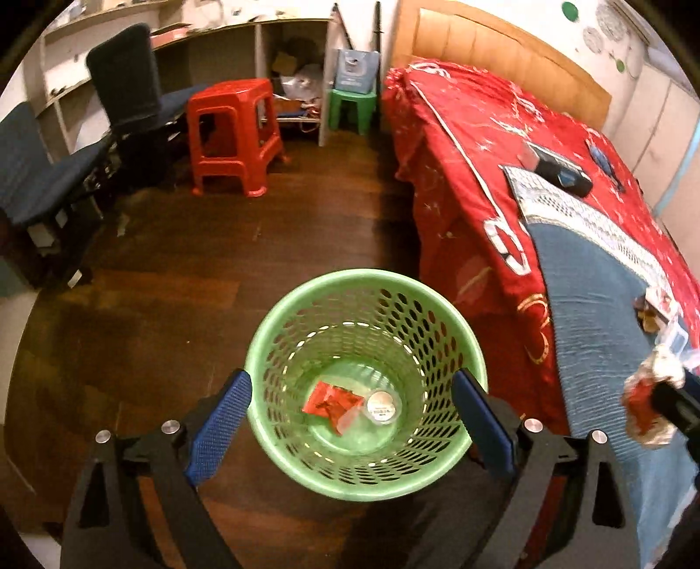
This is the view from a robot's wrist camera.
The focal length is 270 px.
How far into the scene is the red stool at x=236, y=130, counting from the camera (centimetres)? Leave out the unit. 80.5
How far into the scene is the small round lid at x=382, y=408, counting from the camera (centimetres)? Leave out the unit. 45.1
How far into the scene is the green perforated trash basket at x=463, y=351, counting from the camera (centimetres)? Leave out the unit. 30.3
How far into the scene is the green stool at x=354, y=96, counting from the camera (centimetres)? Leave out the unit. 125.3
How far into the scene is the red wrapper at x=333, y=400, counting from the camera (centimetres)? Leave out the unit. 45.5
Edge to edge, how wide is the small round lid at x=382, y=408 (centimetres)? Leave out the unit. 5.7
